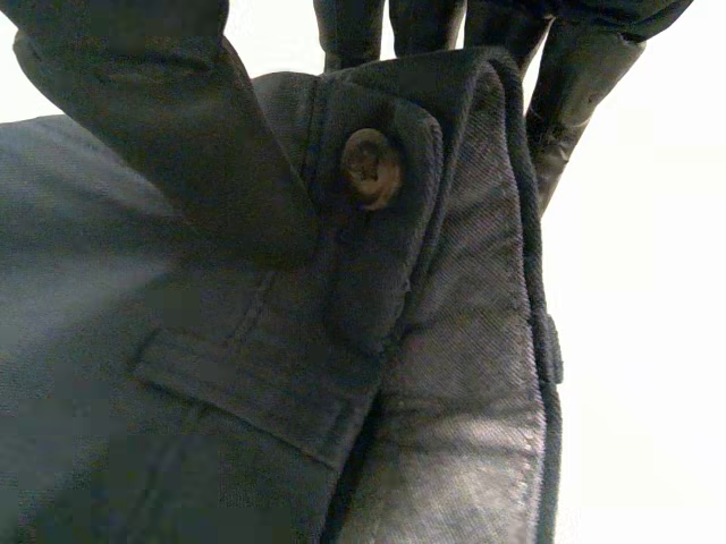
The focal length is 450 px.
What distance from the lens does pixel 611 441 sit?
1.846 feet

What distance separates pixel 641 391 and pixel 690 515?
0.484 feet

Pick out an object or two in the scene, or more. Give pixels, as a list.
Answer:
- button [371, 167]
- waistband [477, 227]

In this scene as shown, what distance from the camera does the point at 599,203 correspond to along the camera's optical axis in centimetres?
58.5

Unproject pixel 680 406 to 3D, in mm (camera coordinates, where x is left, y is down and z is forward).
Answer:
(-389, 168, 536)

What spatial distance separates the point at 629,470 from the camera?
1.817 feet

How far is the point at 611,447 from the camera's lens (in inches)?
22.14

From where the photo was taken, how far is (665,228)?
0.55m

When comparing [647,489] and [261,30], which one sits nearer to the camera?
[647,489]

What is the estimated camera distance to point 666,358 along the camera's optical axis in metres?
0.55

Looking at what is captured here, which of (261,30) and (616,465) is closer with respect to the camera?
(616,465)

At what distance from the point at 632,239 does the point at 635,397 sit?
0.652 feet

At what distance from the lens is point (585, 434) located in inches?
22.66

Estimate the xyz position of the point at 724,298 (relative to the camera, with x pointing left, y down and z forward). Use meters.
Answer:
(-0.433, 0.036, 0.525)

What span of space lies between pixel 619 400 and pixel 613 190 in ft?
0.89

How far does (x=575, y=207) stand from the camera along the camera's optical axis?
1.955 feet

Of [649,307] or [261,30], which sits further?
[261,30]

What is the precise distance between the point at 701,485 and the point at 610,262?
0.923 feet
